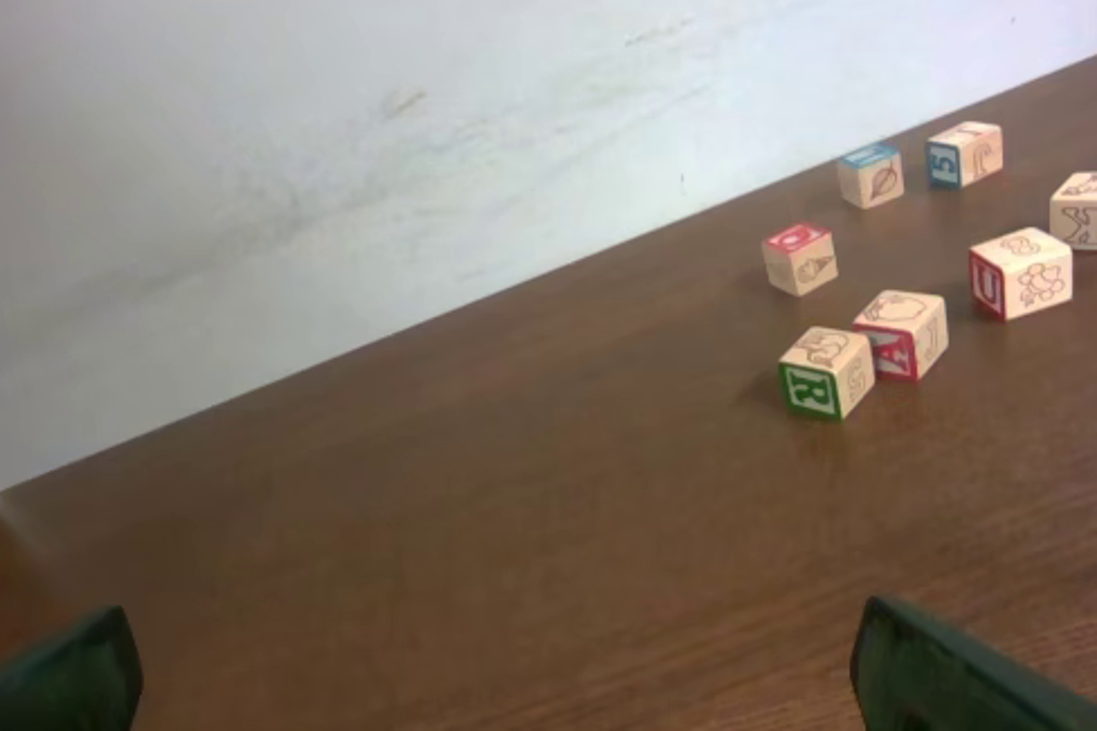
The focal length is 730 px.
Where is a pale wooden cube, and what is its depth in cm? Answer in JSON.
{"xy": [900, 322], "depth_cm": 34.0}
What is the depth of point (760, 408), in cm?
37.5
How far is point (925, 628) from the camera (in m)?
0.081
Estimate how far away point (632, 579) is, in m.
0.318
